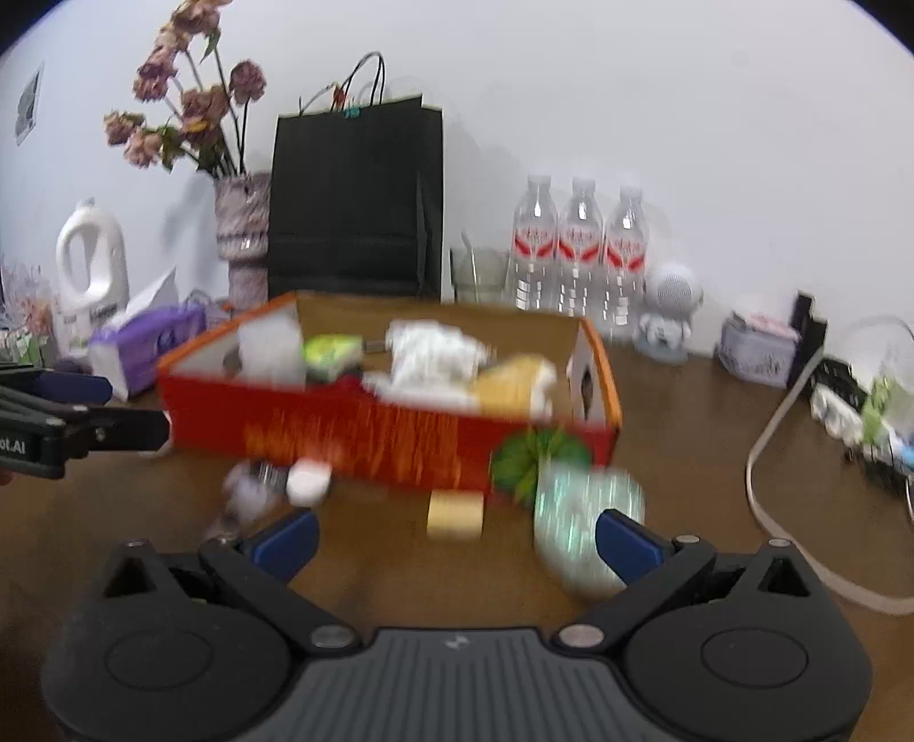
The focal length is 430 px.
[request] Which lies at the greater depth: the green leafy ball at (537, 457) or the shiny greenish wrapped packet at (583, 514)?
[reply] The green leafy ball.
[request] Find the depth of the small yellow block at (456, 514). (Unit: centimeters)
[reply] 24.2 centimeters.
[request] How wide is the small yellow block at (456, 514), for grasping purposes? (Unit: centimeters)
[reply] 3.2 centimeters.
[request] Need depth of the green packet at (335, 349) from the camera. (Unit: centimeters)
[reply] 38.5 centimeters.
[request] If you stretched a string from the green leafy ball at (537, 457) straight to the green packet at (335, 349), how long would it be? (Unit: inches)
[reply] 9.3 inches.
